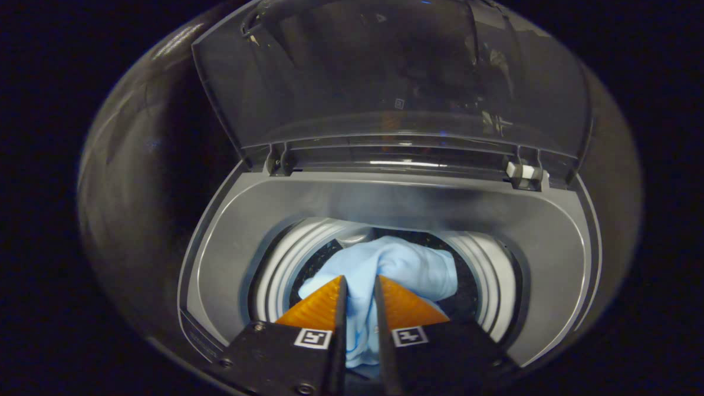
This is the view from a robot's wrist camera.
What is the range offset of the surface at (355, 228) behind the surface at (302, 320) (cm)?
Answer: 13.0cm
What's the straight distance from the surface at (294, 165) over to the surface at (401, 313) (cm)?
Answer: 17.1cm
How far away does the surface at (390, 307) sit from the point where this was shot (cm)?
Answer: 8.8cm
